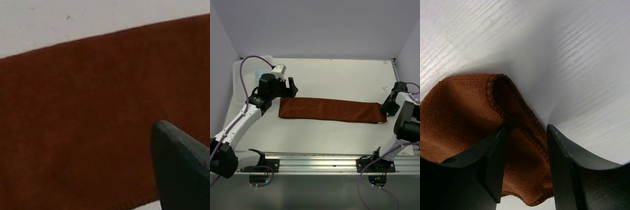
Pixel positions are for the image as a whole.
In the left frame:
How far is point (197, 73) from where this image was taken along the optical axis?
392 millimetres

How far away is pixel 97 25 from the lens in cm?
37.5

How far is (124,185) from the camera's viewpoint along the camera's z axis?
1.149 feet

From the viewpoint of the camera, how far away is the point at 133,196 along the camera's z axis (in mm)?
353

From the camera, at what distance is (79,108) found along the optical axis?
1.140ft

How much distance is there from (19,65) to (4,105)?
3.6 cm

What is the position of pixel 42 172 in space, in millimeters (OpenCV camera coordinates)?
(-48, 51, 328)

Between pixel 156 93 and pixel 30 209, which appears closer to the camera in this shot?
pixel 30 209

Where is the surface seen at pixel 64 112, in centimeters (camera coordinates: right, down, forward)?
(-3.3, 0.6, 34.2)

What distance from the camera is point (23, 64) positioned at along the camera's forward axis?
1.120ft

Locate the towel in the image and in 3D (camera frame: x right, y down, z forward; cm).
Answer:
(167, 80), at (5.4, -2.2, 38.0)

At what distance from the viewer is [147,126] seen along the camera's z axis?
367mm

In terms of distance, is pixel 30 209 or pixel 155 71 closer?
pixel 30 209

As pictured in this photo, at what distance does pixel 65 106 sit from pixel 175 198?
0.23 m

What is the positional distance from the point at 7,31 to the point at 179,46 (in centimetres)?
15.6

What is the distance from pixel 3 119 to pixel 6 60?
1.95 inches

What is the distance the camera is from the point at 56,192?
330 mm

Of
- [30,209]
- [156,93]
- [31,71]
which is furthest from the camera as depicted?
[156,93]
